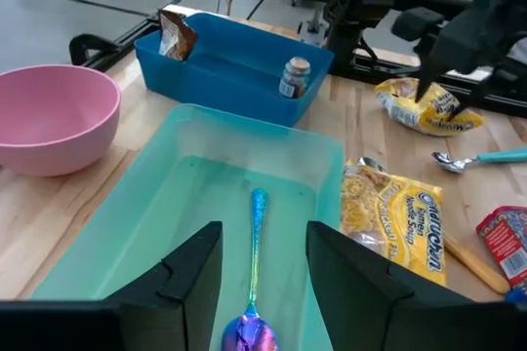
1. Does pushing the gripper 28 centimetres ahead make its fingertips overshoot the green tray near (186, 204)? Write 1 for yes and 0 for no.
1
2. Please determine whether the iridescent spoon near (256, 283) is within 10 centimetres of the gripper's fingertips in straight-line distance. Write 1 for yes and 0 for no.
0
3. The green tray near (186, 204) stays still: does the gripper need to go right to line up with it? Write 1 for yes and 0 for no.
0
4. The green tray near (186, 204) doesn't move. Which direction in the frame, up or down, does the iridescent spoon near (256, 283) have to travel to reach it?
up
